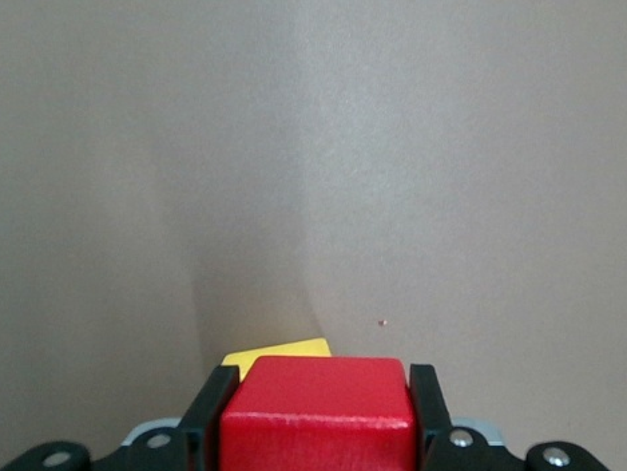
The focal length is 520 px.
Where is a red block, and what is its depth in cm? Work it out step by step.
Location: (317, 431)
Endpoints: (221, 434), (415, 434)
Size in pixels = 415 - 221 = 194 px
Real size ~ 4.7 cm
Depth = focal length * real size / size in pixels = 520 * 4.7 / 194 = 12.6 cm
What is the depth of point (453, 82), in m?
0.274
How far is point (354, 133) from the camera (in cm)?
26.7
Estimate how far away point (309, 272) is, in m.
0.261
